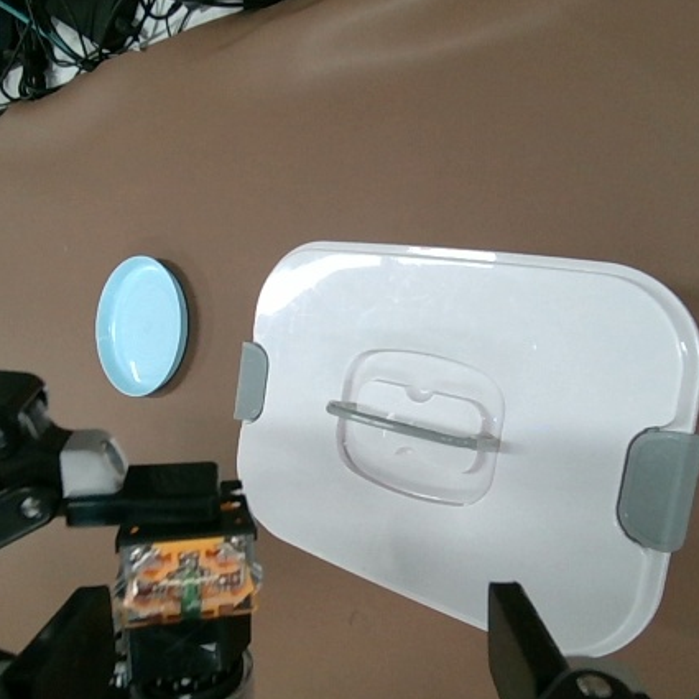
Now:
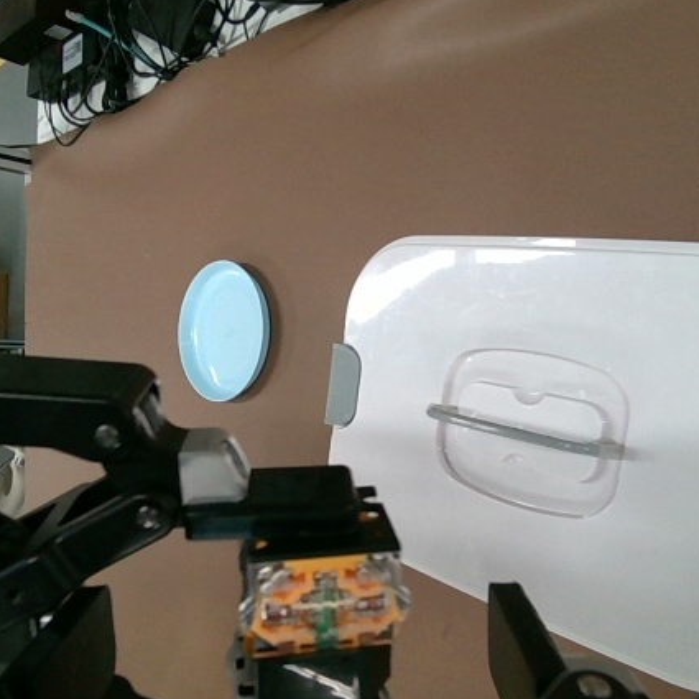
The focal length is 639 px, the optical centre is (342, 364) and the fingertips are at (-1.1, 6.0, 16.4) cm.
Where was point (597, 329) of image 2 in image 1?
[479, 334]
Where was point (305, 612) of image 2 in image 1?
[170, 588]
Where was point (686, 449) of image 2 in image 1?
[551, 443]
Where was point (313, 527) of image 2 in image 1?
[179, 514]
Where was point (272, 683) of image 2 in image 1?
[142, 649]
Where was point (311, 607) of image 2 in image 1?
[176, 583]
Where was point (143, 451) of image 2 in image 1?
[28, 450]
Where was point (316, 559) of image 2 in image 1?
[181, 542]
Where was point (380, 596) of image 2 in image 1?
[237, 573]
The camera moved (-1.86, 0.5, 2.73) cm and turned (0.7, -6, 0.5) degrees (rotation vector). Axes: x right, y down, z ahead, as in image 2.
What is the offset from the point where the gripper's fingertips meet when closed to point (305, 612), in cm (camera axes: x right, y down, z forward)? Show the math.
Same point in image 1: (170, 588)
Lens distortion: small
Corrected for the turn = (170, 588) rotated by (-0.7, 6, -0.5) degrees = (241, 593)
Disparity in x = 241 - 305 = -64 px
Pixels from centre = 241 - 342 = -101 px
Depth = (focal length * move right - pixels from centre * move ahead) / disparity = (639 * (-1.86) - (-101) * 2.73) / (-64) = (-1188.54 - (-275.73)) / (-64) = -912.81 / (-64) = 14.3 cm
Right of the camera = (x - centre x) * depth / focal length = (305 - 342) * 14.3 / 639 = -0.8 cm
Down from the camera = (y - centre y) * depth / focal length = (612 - 364) * 14.3 / 639 = 5.5 cm
Offset = (right, down, depth) - fingertips = (-0.8, 5.5, 14.3) - (-1.1, 6.0, 16.4) = (0.3, -0.5, -2.1) cm
Would the fingertips close on that exact spot? yes
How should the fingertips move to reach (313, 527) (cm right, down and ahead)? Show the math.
Same point in image 1: (179, 514)
Lens distortion: small
Corrected for the turn = (179, 514) rotated by (-0.7, 6, -0.5) degrees = (250, 520)
Disparity in x = 250 - 313 = -63 px
Pixels from centre = 250 - 342 = -92 px
Depth = (focal length * move right - pixels from centre * move ahead) / disparity = (639 * (-1.86) - (-92) * 2.73) / (-63) = (-1188.54 - (-251.16)) / (-63) = -937.38 / (-63) = 14.9 cm
Right of the camera = (x - centre x) * depth / focal length = (313 - 342) * 14.9 / 639 = -0.7 cm
Down from the camera = (y - centre y) * depth / focal length = (527 - 364) * 14.9 / 639 = 3.8 cm
Offset = (right, down, depth) - fingertips = (-0.7, 3.8, 14.9) - (-1.1, 6.0, 16.4) = (0.4, -2.2, -1.5) cm
Would the fingertips close on that exact spot? no
